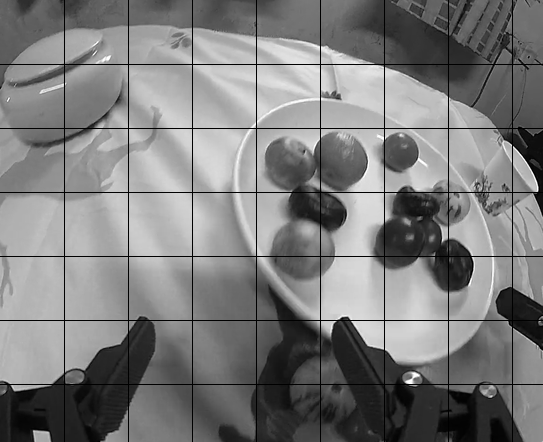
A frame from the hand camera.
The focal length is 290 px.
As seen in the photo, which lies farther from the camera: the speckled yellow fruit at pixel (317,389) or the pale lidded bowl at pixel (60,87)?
Of the two, the speckled yellow fruit at pixel (317,389) and the pale lidded bowl at pixel (60,87), the farther is the pale lidded bowl.
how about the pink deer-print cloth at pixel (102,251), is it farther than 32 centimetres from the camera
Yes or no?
no
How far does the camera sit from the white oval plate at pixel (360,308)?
The white oval plate at pixel (360,308) has a depth from the camera of 19.0 centimetres.
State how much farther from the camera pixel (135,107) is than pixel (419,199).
Relative to the camera, pixel (135,107) is deeper than pixel (419,199) by 3.5 centimetres.
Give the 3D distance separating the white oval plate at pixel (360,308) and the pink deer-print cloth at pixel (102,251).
The Euclidean distance from the white oval plate at pixel (360,308) to the pink deer-print cloth at pixel (102,251) measures 18.5 centimetres.
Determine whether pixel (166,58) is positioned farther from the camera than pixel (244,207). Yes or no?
yes
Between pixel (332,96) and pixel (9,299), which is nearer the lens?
In the comparison between pixel (9,299) and pixel (332,96), the closer to the camera is pixel (9,299).
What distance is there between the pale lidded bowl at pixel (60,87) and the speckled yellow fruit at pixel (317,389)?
The vector from the pale lidded bowl at pixel (60,87) to the speckled yellow fruit at pixel (317,389) has a length of 29.6 centimetres.
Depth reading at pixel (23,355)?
Measured from the camera, pixel (23,355) is 11.9 centimetres away.
